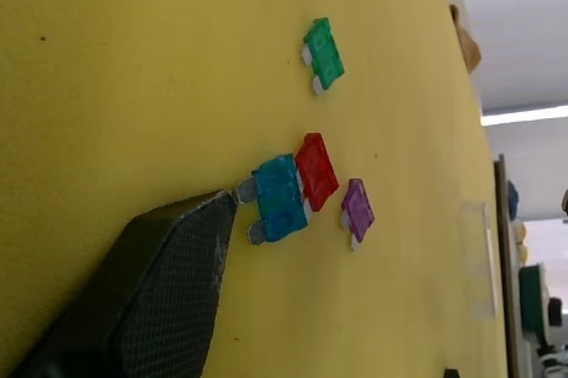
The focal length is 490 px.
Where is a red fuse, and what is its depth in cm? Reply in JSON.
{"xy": [318, 171], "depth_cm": 14.0}
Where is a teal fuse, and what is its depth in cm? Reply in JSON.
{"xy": [277, 197], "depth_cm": 11.5}
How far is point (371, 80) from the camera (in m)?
0.21
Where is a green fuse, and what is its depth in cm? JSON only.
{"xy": [323, 53], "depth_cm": 15.4}
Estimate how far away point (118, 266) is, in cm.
6.4
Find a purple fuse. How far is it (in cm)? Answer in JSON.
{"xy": [356, 208], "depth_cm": 16.5}
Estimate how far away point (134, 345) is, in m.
0.06
